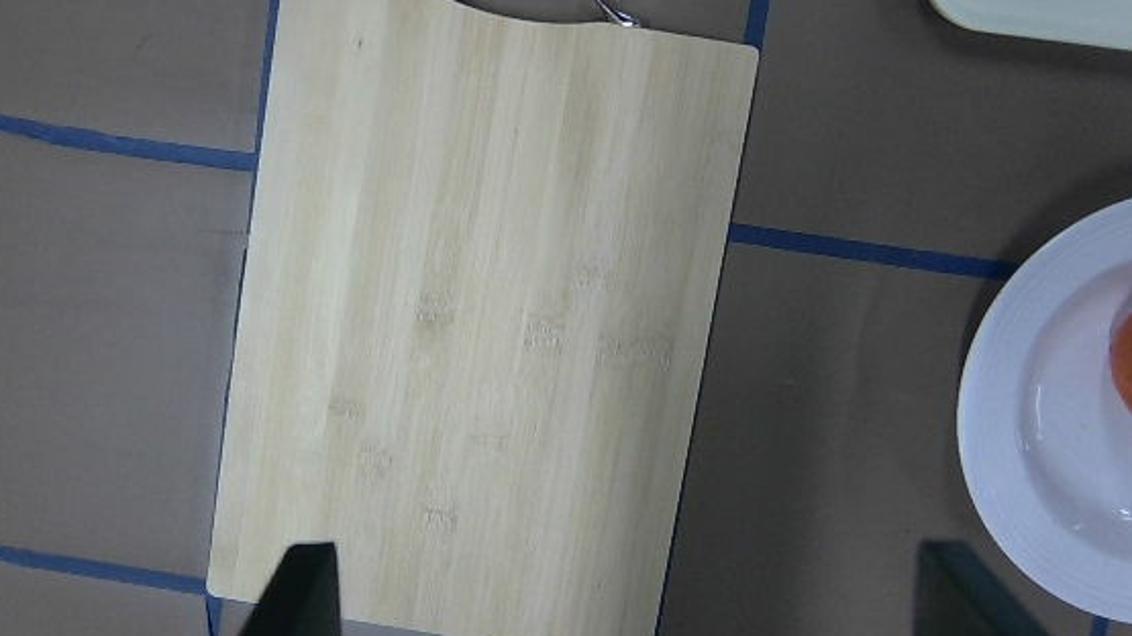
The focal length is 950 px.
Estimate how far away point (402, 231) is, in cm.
49.0
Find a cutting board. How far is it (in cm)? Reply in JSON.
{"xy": [492, 194], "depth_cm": 48.7}
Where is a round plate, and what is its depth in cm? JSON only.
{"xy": [1082, 490], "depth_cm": 49.1}
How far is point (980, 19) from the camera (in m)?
0.470
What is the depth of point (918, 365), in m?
0.498
